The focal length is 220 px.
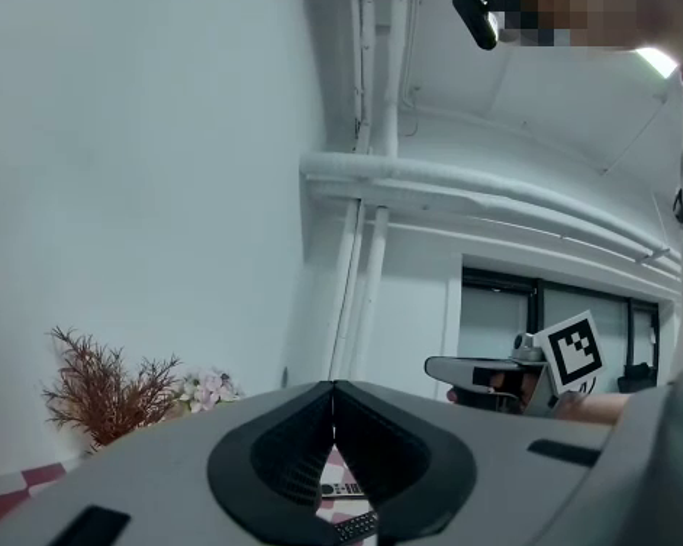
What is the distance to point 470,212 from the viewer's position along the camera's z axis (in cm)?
131.5

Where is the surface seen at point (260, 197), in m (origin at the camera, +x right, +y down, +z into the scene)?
(-0.331, -0.312, 0.840)

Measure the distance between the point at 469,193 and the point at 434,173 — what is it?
350mm

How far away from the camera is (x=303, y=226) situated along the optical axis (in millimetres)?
1459

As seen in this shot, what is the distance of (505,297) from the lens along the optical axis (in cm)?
177.4

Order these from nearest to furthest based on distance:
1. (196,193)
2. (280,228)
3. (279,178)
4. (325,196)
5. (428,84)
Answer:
(196,193), (279,178), (280,228), (325,196), (428,84)

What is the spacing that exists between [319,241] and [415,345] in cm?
102.8

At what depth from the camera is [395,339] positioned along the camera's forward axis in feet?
4.642

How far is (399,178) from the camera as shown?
3.849 ft

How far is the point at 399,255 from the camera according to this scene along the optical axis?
157.7 centimetres

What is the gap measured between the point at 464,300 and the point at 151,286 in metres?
2.057

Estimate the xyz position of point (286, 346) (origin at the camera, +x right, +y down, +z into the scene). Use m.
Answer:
(-0.370, 0.501, 1.402)

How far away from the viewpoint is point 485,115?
5.753ft

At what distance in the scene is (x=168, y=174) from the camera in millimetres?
396

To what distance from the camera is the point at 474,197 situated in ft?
4.115

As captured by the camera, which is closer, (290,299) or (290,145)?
(290,145)

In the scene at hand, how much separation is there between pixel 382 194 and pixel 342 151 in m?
0.646

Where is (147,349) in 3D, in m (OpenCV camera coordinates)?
(-0.448, 0.177, 0.385)

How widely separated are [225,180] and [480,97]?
2.427 m

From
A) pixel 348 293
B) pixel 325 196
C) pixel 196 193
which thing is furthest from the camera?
pixel 325 196

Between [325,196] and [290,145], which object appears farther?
[325,196]

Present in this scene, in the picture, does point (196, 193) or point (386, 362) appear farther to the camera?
point (386, 362)

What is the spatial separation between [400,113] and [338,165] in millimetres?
1197
